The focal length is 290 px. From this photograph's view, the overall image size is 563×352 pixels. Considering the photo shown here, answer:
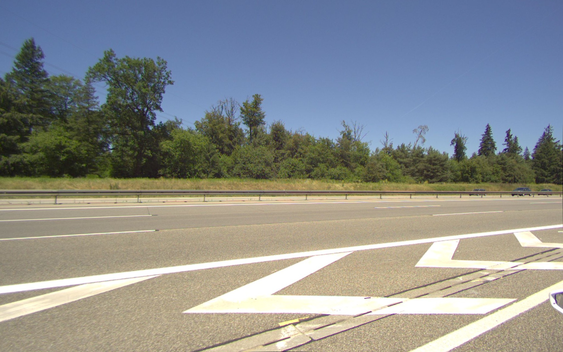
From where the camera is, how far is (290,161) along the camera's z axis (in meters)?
75.7

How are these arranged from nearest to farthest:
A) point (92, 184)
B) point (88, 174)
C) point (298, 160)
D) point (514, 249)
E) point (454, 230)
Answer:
1. point (514, 249)
2. point (454, 230)
3. point (92, 184)
4. point (88, 174)
5. point (298, 160)

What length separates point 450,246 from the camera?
646cm

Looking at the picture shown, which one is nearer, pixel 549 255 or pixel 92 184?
pixel 549 255

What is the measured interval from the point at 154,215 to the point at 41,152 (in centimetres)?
5139

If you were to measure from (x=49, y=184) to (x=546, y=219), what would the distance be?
4833 cm

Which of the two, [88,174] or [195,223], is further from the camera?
[88,174]

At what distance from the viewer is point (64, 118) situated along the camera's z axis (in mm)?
60020

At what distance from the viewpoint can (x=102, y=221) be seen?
9391 millimetres

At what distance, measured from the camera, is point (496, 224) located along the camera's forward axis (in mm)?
9778

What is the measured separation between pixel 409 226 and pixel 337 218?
2470 millimetres

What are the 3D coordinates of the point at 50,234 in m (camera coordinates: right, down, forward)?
(-6.02, 1.39, 7.47)

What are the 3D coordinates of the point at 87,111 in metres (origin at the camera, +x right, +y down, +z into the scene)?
(-35.41, -11.62, 52.02)

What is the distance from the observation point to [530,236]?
25.3 feet

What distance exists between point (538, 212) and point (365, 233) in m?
11.3

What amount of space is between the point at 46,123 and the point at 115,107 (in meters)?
15.0

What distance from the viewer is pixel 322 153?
78.5 meters

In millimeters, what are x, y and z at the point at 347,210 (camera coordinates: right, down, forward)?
(2882, 1420, 13078)

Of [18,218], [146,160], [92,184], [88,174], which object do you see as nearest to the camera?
[18,218]

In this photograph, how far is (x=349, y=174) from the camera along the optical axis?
247 feet

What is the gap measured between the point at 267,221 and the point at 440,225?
574cm

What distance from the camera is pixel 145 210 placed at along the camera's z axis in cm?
1247
